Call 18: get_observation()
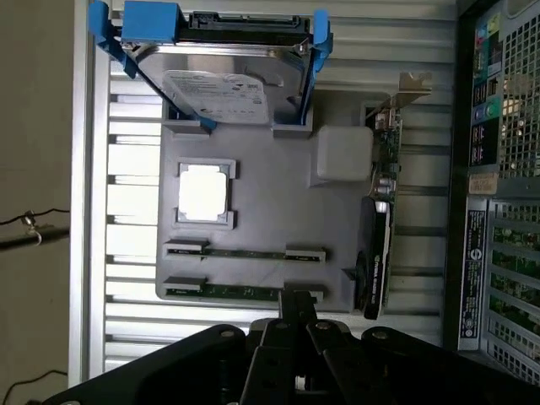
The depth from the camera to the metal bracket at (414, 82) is 192 mm.
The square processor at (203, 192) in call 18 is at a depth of 303 mm.
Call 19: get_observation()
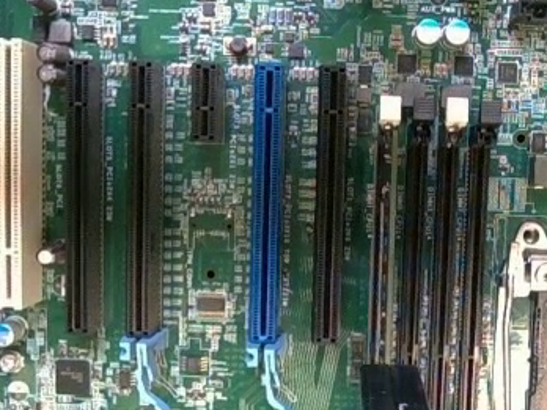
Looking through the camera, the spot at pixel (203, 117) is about 202 mm away.
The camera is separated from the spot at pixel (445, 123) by 186 mm.
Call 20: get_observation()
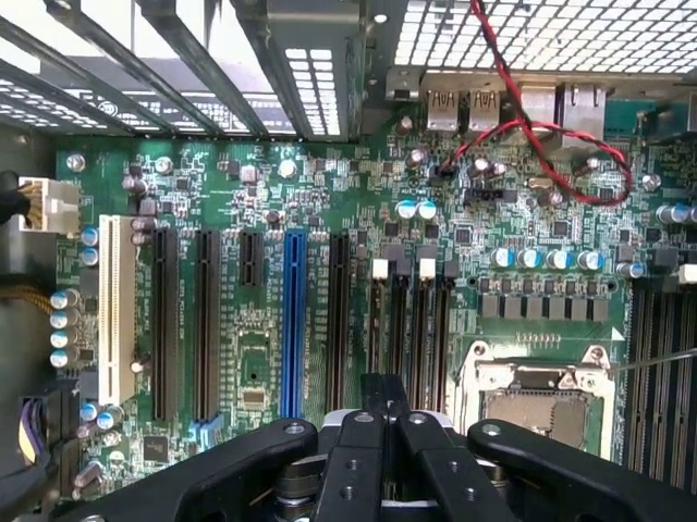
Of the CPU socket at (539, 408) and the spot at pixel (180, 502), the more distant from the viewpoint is the CPU socket at (539, 408).
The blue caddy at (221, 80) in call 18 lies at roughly 204 mm from the camera.
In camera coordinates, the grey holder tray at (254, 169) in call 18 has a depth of 315 mm.
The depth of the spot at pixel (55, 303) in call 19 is 220 mm.
